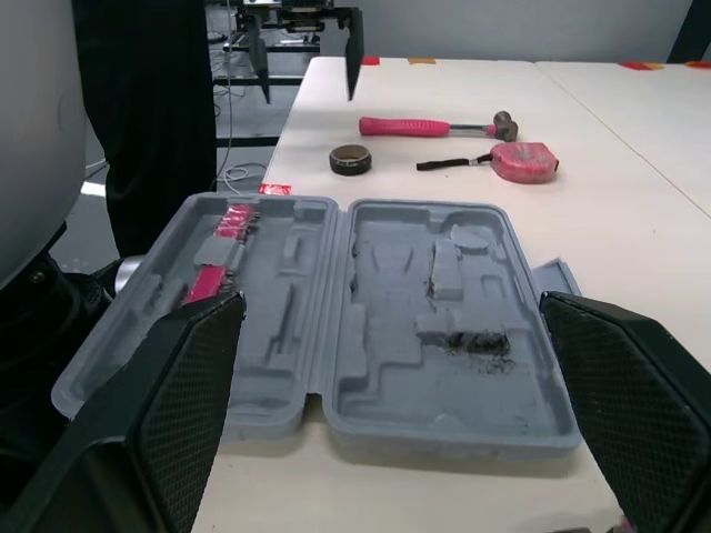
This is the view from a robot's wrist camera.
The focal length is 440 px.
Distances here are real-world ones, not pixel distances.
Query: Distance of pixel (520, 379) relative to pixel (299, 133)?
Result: The estimated distance from pixel (520, 379) to pixel (299, 133) is 15.0 inches.
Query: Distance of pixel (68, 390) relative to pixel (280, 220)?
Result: The estimated distance from pixel (68, 390) to pixel (280, 220) is 7.2 inches.
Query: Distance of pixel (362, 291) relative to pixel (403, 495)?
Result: The estimated distance from pixel (362, 291) to pixel (403, 495) is 4.9 inches.
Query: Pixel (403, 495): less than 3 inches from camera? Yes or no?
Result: No.
